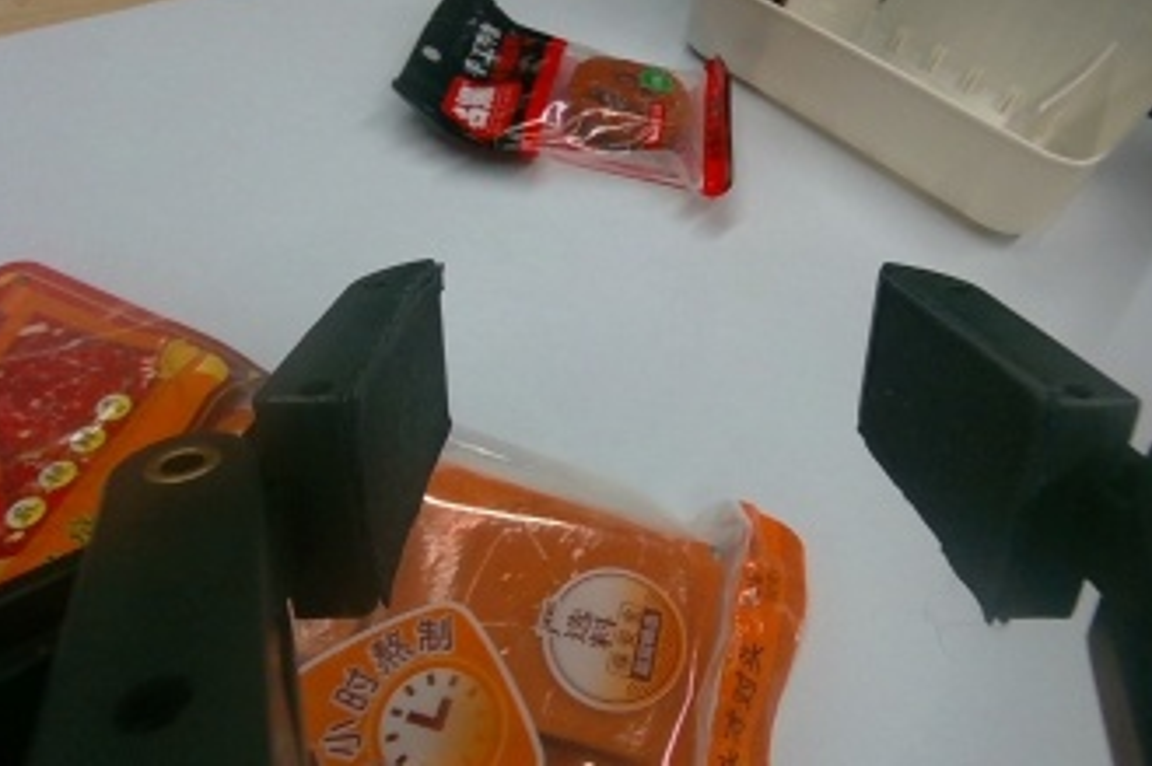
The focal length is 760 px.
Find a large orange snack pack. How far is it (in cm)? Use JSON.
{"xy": [579, 641], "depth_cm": 18.5}
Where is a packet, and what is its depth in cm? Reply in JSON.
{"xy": [530, 92], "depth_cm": 34.6}
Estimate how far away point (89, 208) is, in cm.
27.2
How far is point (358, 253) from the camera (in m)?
0.28
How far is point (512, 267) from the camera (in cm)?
29.5
